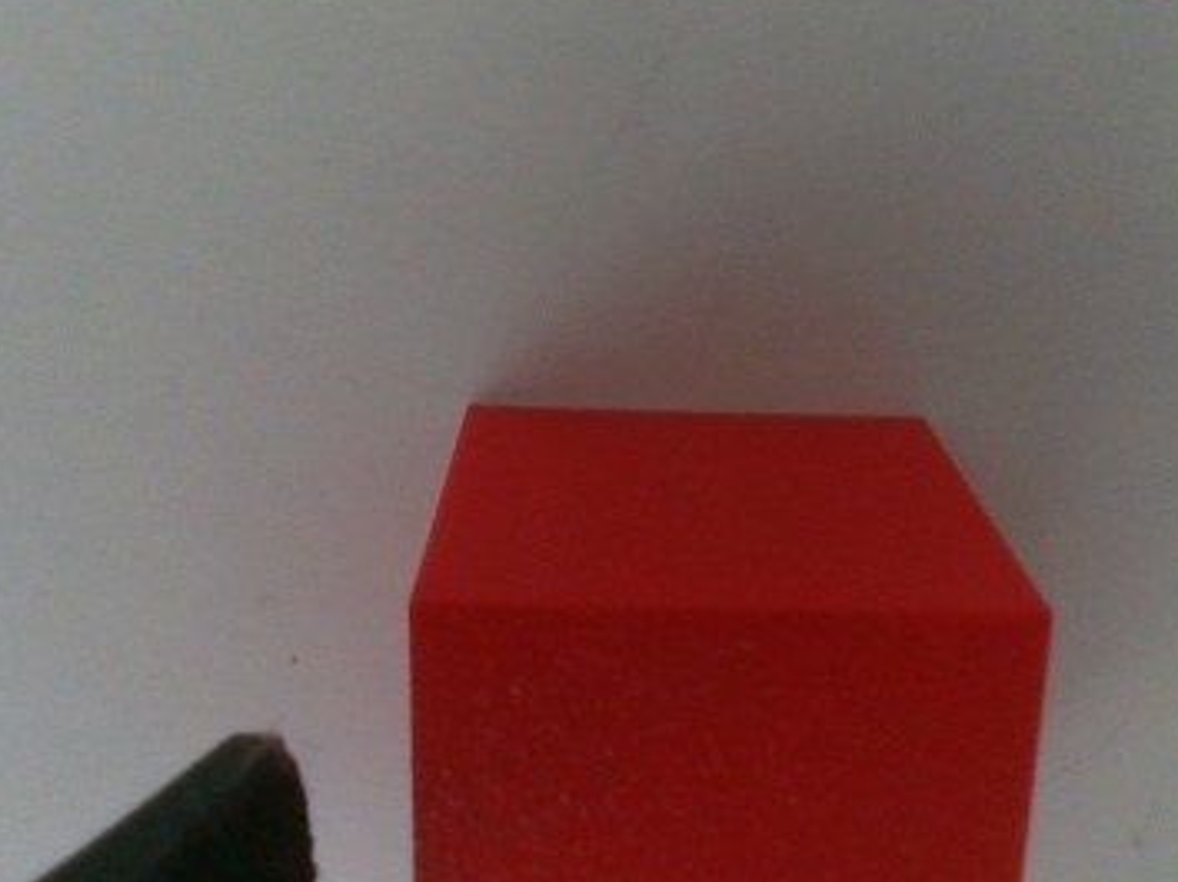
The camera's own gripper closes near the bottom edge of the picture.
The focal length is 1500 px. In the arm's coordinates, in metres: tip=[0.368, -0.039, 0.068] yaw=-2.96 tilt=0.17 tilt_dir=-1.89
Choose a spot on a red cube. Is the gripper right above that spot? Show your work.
Red cube: pixel (727, 747)
Where the gripper would land: (763, 859)
Gap right in the image ~ -0.003 m
Gap up in the image ~ 0.012 m
Image right, in the arm's axes = (cos(yaw), sin(yaw)) = (cos(-2.96), sin(-2.96)) = (-0.984, -0.181)
Image up, in the arm's axes = (-sin(yaw), cos(yaw)) = (0.181, -0.984)
Move = gap right * image right + gap up * image up = -0.003 * (-0.984, -0.181) + 0.012 * (0.181, -0.984) = (0.005, -0.011) m
New position = tip + move = (0.368, -0.039) + (0.005, -0.011) = (0.373, -0.050) m
Distance to move = sqrt(0.005**2 + (-0.011)**2) = 0.012 m
Lined up (within 0.02 m)? 0.012 < 0.02, so yes
